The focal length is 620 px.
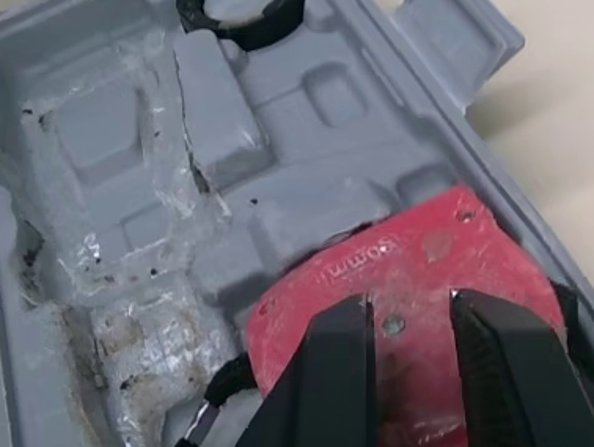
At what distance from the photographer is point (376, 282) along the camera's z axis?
0.399 ft

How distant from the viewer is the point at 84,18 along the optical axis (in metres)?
0.220

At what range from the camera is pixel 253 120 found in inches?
6.93

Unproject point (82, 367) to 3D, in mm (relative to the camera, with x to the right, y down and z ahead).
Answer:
(-50, 34, 147)

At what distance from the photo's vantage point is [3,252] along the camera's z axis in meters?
0.170

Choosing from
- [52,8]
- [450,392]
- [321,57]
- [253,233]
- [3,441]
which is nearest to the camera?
[450,392]

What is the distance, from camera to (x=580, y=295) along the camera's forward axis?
0.381ft

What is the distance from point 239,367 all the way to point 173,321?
0.089 feet

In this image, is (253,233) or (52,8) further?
(52,8)

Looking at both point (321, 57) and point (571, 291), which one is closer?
point (571, 291)

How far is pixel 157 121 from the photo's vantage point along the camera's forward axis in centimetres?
19.4

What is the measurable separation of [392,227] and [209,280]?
48 mm

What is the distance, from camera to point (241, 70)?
196mm

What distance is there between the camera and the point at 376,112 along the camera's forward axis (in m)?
0.171

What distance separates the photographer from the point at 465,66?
15.8cm

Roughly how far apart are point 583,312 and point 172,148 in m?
0.123

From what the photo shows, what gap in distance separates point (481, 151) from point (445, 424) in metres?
0.072

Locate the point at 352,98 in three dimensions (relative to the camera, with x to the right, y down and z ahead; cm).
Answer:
(1.6, -3.6, 17.8)

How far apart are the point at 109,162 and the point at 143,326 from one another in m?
0.059

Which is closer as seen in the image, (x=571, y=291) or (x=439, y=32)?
(x=571, y=291)

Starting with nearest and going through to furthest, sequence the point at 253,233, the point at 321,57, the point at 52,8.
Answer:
the point at 253,233 < the point at 321,57 < the point at 52,8

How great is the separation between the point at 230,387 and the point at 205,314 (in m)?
0.023

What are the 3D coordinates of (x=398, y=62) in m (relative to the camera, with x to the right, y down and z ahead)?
(0.029, -0.046, 0.174)
